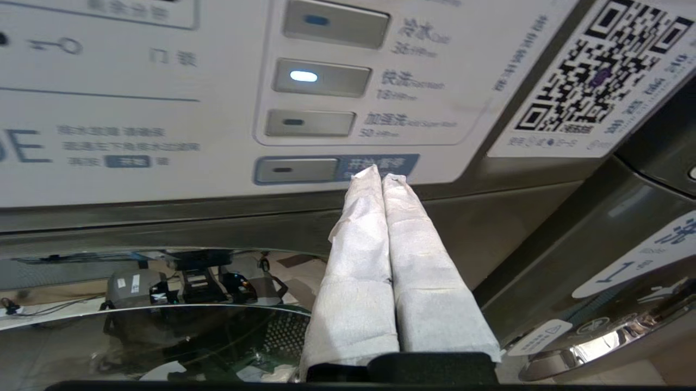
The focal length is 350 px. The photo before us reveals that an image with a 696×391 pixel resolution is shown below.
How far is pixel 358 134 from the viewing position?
121mm

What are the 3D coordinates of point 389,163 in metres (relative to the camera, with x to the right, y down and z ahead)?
(0.017, -0.015, 0.138)

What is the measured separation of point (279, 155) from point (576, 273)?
0.345 metres

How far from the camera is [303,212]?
144 mm

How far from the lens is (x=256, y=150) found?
0.111 meters

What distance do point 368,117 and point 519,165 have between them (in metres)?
0.110

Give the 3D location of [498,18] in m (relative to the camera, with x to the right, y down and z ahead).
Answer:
(0.047, -0.056, 0.107)

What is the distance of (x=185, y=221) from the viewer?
124 millimetres

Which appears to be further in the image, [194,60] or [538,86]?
[538,86]

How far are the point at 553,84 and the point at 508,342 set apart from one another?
0.410 meters

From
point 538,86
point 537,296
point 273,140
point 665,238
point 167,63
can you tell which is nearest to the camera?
point 167,63

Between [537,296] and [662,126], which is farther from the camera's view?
[537,296]

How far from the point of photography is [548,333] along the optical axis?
0.454 m

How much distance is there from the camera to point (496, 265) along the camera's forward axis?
29.7 cm

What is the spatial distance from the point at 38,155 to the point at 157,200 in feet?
0.103

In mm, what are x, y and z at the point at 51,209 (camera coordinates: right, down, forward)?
(-85, 2, 101)

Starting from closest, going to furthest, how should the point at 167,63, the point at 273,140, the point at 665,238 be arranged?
the point at 167,63 < the point at 273,140 < the point at 665,238

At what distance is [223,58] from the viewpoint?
0.284 feet

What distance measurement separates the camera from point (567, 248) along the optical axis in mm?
323

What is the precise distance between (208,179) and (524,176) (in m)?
0.167

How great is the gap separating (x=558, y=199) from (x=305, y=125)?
0.208 metres

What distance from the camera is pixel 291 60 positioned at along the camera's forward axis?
0.305ft

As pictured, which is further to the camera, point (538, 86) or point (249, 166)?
point (538, 86)
